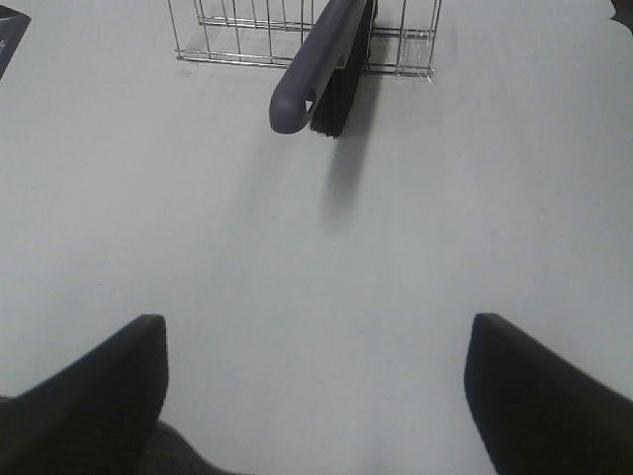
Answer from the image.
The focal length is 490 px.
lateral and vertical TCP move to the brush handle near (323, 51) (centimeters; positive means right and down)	[1.1, -5.8]
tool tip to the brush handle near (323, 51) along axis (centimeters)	28.7
